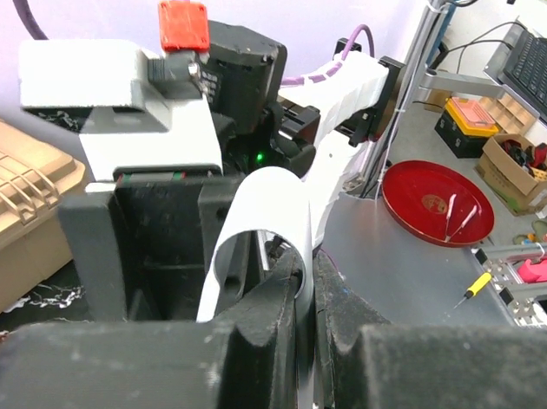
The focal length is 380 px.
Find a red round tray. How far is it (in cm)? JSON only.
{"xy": [422, 183], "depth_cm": 103.0}
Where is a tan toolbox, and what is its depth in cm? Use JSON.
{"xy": [13, 174], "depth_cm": 51.3}
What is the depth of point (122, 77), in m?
0.130
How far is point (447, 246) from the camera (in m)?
0.875
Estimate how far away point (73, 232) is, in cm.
15.4
